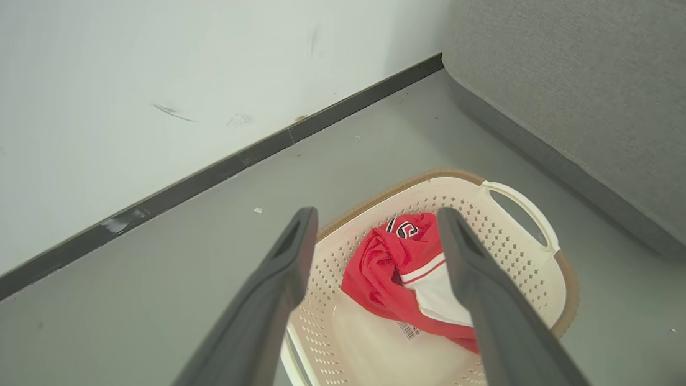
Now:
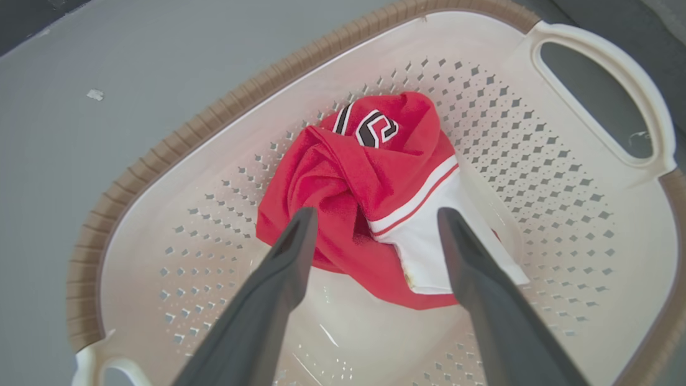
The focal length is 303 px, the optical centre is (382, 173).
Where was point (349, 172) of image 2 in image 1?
[392, 252]
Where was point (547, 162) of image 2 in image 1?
[509, 252]
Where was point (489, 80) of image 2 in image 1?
[471, 206]
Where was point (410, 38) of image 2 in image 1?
[426, 187]
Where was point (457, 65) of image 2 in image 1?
[452, 199]
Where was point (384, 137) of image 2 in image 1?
[410, 234]
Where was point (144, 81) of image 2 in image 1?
[285, 204]
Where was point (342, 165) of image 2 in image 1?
[388, 245]
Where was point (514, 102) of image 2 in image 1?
[485, 218]
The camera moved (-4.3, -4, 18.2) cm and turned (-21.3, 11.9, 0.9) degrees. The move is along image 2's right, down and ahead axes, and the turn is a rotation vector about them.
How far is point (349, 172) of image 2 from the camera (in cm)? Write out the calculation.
In image 1: (392, 252)
Lens distortion: small
With the camera's turn undone = (392, 252) rotated by (21.3, -11.9, -0.9) degrees = (329, 138)
Parallax in y = 138 - 172 = -34 px
Pixels from centre = 138 - 173 = -35 px
Depth = (focal length * move down - pixels from centre * move ahead) / parallax = (303 * (-4) - (-35) * 18.2) / (-34) = (-1212 - (-637)) / (-34) = -575 / (-34) = 16.9 cm
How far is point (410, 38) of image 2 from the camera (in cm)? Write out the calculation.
In image 1: (426, 187)
Lens distortion: small
With the camera's turn undone = (426, 187) rotated by (21.3, -11.9, -0.9) degrees = (362, 70)
Parallax in x = 362 - 410 = -48 px
Pixels from centre = 362 - 382 = -20 px
Depth = (focal length * move right - pixels from centre * move ahead) / parallax = (303 * (-4.3) - (-20) * 18.2) / (-48) = (-1302.9 - (-364)) / (-48) = -938.9 / (-48) = 19.6 cm
